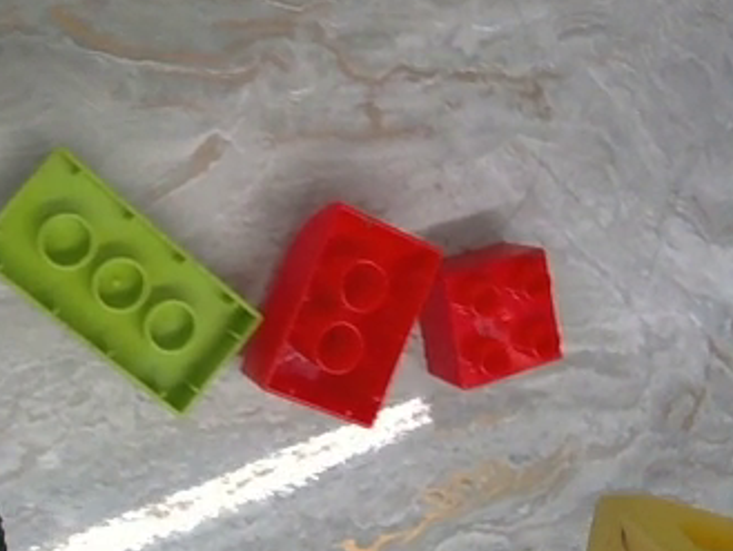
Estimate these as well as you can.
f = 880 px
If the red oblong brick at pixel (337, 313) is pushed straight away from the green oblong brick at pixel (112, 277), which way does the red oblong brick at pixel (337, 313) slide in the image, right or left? right
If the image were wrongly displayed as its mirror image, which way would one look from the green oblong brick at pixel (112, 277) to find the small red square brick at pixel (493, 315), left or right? left
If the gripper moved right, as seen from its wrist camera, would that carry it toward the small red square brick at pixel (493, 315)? yes
